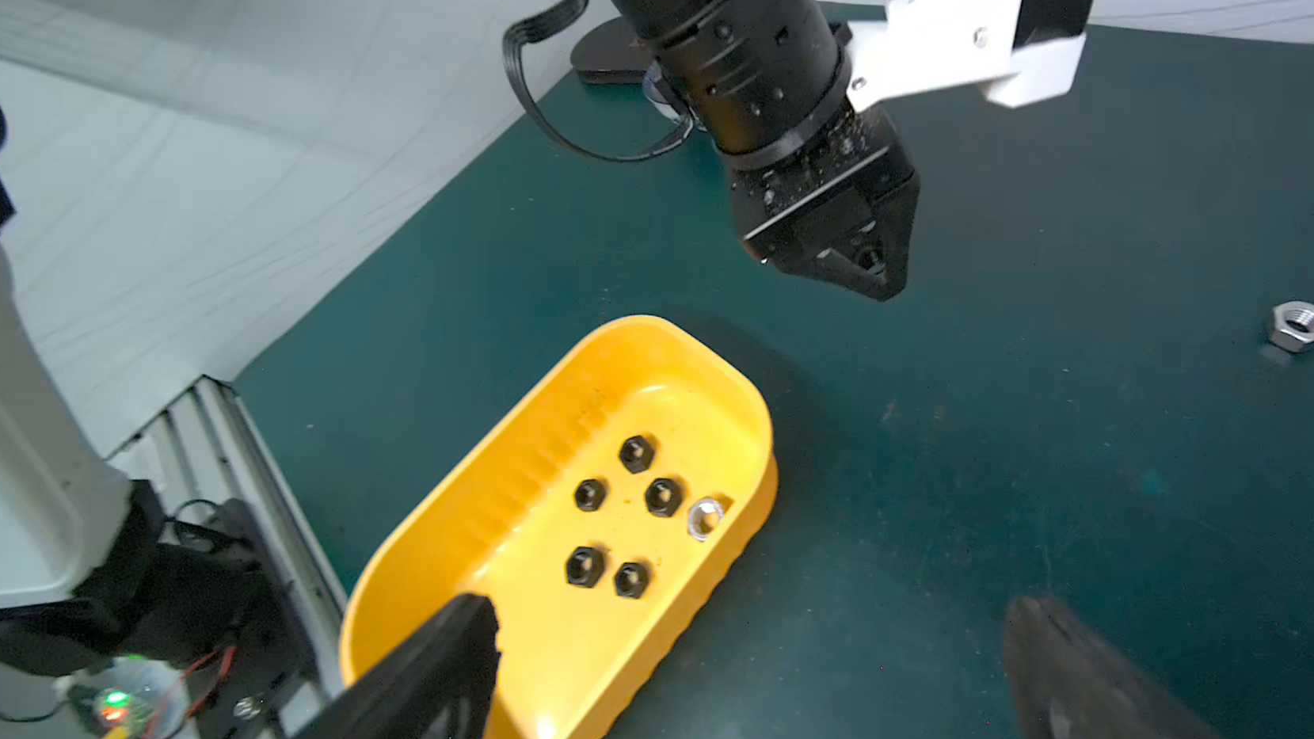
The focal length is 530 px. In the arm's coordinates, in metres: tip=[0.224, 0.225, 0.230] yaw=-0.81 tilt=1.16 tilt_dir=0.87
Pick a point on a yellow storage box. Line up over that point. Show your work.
Yellow storage box: pixel (541, 650)
Where the gripper would land: (850, 737)
Error right in the image: about -0.176 m
Error up in the image: about 0.040 m
Image right, in the arm's axes = (cos(yaw), sin(yaw)) = (cos(-0.81), sin(-0.81)) = (0.689, -0.724)
Image up, in the arm's axes = (-sin(yaw), cos(yaw)) = (0.724, 0.689)
Move = error right * image right + error up * image up = -0.176 * (0.689, -0.724) + 0.040 * (0.724, 0.689) = (-0.092, 0.155) m
New position = tip + move = (0.224, 0.225) + (-0.092, 0.155) = (0.132, 0.380) m
Distance to move = sqrt((-0.092)^2 + 0.155^2) = 0.180 m
Lined up already (within 0.02 m)? 0.180 >= 0.02, so no
